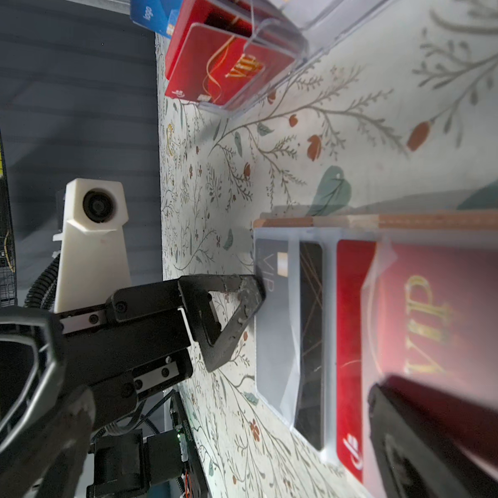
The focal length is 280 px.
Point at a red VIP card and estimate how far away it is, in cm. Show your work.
Position in the image: (220, 63)
Edges: (177, 57), (263, 84)
Span in the image = √((263 - 177)² + (84 - 57)²) = 90 px
Physical span ≈ 5.0 cm
Depth = focal length · physical span / span in the image = 280 · 5.0 / 90 = 15.6 cm
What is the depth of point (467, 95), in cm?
7.6
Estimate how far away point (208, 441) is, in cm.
35.4
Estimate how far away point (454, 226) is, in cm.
7.3
